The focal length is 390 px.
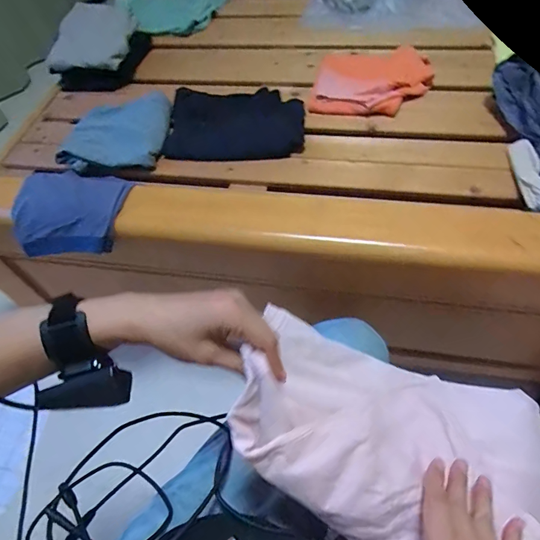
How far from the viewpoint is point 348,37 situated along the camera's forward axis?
3.420 feet

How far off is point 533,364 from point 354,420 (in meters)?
0.597

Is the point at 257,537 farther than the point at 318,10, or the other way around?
the point at 318,10

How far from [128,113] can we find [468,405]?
2.618ft

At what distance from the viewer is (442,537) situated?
299 millimetres

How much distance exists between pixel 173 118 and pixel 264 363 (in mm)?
702

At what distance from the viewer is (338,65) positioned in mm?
899

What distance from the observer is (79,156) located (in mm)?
765

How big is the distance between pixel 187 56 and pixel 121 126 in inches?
12.75

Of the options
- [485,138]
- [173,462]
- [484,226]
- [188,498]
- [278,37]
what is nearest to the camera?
[188,498]

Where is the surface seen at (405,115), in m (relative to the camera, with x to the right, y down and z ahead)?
(0.286, -0.327, 0.832)

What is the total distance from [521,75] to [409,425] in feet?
2.384

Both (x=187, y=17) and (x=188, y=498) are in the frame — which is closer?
(x=188, y=498)

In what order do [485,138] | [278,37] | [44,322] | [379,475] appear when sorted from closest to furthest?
[44,322]
[379,475]
[485,138]
[278,37]

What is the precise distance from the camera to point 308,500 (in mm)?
327

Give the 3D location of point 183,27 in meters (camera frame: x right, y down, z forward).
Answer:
(-0.238, -0.667, 1.081)

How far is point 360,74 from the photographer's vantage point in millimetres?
865

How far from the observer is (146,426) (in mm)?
464

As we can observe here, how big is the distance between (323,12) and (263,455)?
1150 mm

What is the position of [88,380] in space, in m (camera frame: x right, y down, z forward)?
(-0.152, 0.092, 0.329)

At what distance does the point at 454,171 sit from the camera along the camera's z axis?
726mm

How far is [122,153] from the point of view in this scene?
835mm
